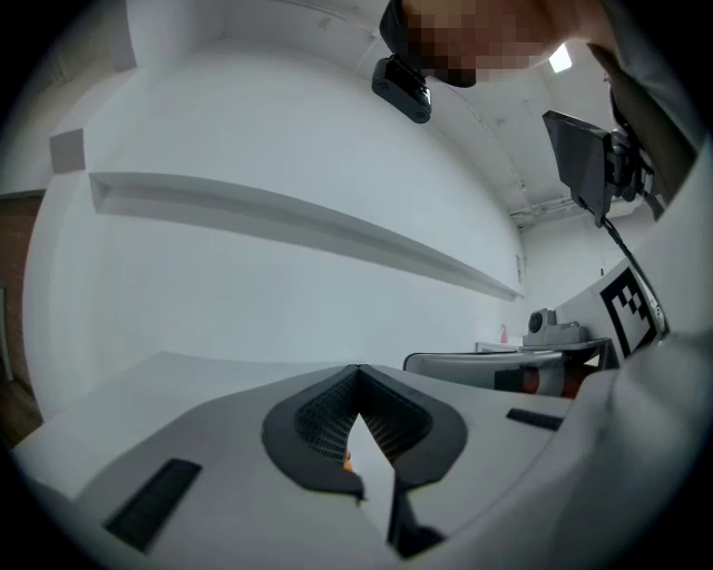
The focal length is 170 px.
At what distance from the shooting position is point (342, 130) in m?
0.76

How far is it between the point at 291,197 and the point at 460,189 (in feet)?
5.34

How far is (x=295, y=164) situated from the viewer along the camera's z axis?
2.081 ft

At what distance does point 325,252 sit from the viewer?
86.6cm

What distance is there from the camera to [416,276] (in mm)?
1193

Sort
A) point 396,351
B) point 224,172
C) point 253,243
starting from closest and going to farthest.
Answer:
point 224,172 → point 253,243 → point 396,351

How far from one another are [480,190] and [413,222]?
1673 mm

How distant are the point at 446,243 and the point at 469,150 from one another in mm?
1656

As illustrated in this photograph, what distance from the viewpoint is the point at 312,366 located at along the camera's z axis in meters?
0.75

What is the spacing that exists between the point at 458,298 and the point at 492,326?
125.1 cm

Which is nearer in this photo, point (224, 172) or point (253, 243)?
point (224, 172)

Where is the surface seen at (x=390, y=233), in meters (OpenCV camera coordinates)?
(0.194, -0.293, 0.925)

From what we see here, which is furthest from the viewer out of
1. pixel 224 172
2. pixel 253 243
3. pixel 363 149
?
pixel 363 149

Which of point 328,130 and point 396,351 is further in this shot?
point 396,351

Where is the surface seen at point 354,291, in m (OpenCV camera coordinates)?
(-0.009, 0.038, 0.941)

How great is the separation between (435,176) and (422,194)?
1.094ft

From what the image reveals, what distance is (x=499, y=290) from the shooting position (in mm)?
2141

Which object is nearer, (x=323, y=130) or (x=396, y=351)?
(x=323, y=130)

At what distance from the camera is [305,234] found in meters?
0.81

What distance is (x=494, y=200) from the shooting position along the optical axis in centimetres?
199.0

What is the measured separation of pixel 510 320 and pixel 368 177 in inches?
144.04

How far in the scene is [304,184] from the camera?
65.5cm

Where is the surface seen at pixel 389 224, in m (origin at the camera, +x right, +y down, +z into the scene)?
(0.180, -0.331, 0.882)
